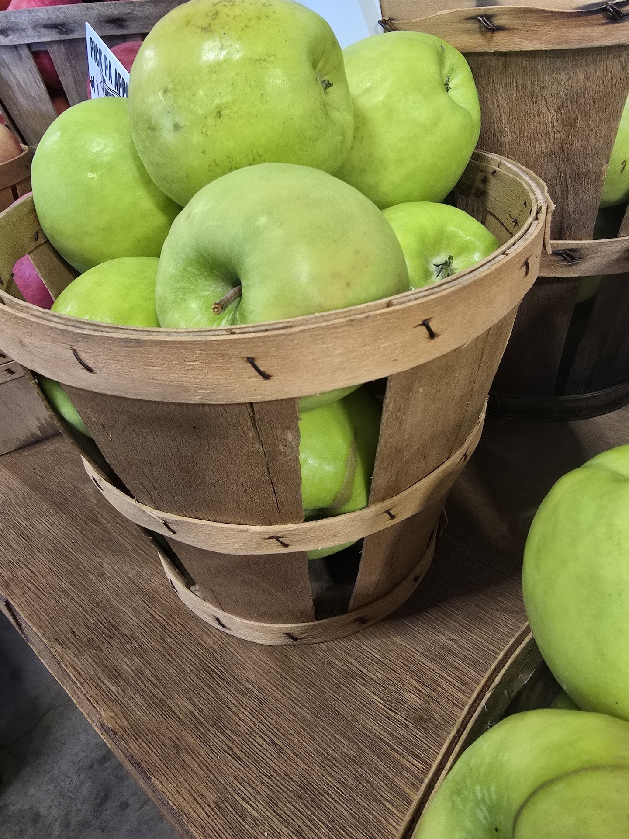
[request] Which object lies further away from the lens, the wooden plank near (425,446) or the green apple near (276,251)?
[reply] the wooden plank
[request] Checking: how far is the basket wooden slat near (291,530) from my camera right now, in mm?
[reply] 281 millimeters
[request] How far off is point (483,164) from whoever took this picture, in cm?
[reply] 35.5 centimeters
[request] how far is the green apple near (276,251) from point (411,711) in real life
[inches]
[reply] 8.0 inches
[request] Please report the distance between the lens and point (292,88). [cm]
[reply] 27.5 centimeters
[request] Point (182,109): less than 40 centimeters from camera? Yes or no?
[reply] yes
